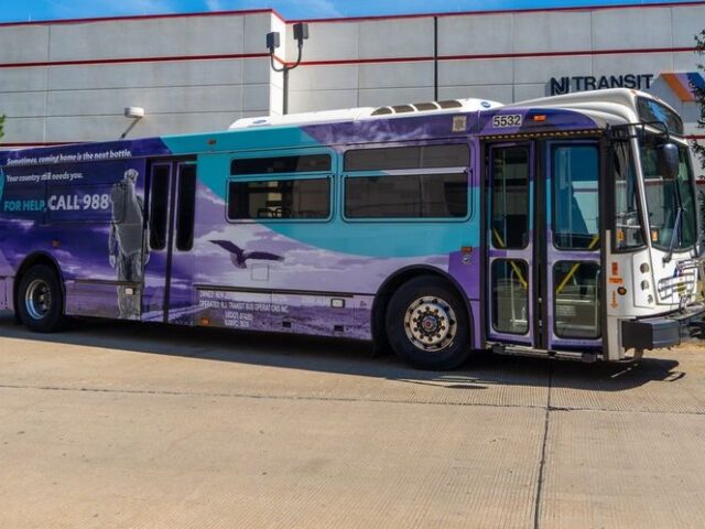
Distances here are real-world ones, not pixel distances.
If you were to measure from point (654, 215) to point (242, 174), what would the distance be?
16.6 feet

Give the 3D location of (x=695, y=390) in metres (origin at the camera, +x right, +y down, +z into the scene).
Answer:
(3.56, 1.31, 7.09)

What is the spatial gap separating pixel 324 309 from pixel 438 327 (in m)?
1.50

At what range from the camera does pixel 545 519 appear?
3909mm

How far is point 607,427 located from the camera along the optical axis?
578 cm

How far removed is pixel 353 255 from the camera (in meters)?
8.34

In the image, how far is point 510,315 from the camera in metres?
7.46

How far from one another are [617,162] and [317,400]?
3.84 m

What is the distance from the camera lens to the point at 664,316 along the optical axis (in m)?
7.10

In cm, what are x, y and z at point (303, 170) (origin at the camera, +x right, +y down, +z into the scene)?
(-61, -118, 869)

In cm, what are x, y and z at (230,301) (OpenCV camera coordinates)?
(-162, 49, 925)

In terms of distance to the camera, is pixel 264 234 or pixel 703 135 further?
pixel 703 135

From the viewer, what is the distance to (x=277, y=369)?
8.39 metres

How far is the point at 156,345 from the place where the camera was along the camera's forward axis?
1036 centimetres

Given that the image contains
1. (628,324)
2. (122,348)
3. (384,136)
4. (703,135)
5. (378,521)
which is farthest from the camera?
(703,135)

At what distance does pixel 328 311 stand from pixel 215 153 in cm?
272

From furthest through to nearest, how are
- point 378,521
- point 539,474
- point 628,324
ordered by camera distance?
point 628,324 > point 539,474 > point 378,521

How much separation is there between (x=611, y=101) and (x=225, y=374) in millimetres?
5237

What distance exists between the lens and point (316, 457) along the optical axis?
16.7ft

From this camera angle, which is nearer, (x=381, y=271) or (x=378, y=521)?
(x=378, y=521)

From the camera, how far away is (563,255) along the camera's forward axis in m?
7.13

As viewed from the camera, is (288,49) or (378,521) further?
(288,49)

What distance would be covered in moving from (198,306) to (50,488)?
5116 mm
